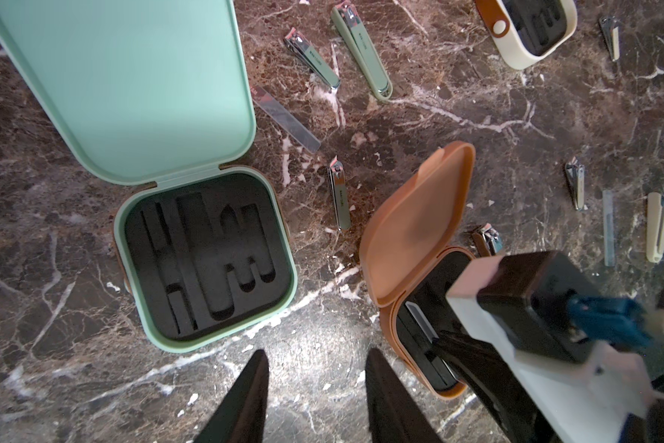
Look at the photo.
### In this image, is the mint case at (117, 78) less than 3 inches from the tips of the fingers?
Nope.

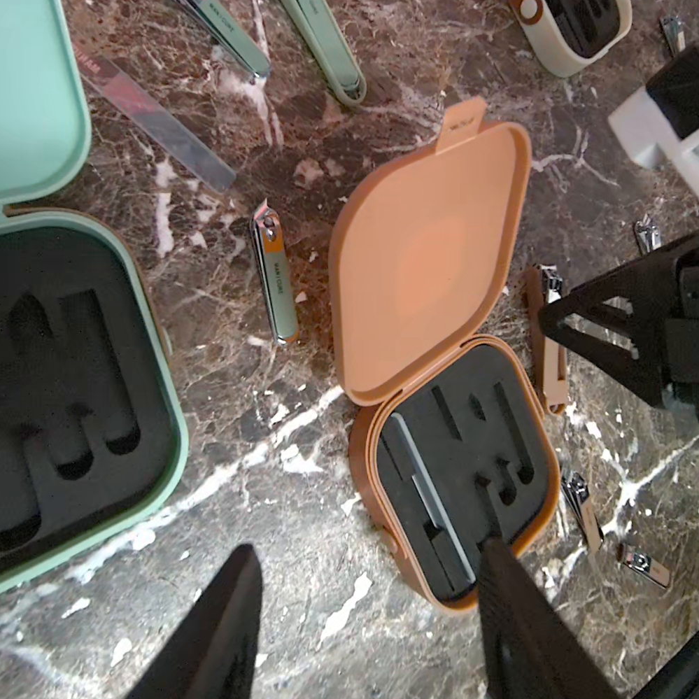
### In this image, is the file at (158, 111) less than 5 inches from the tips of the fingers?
Nope.

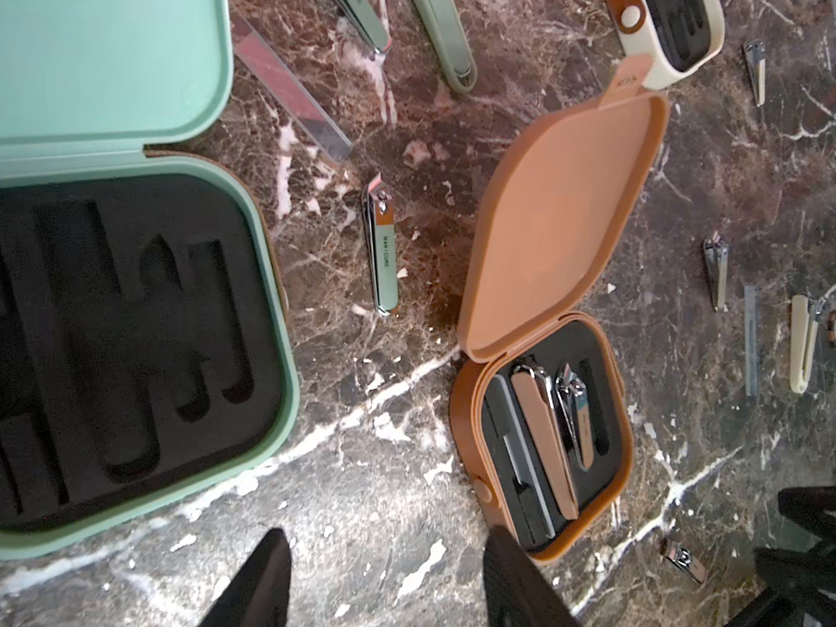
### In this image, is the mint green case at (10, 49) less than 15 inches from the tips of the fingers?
Yep.

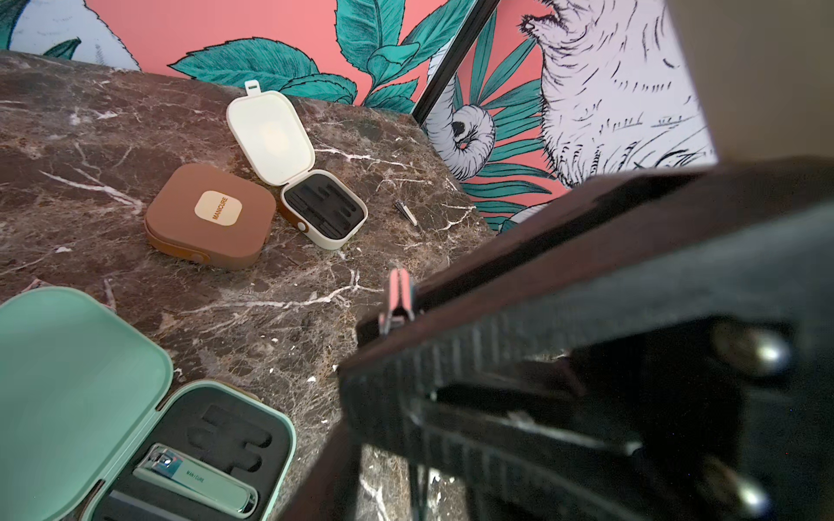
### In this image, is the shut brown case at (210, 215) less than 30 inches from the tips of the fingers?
Yep.

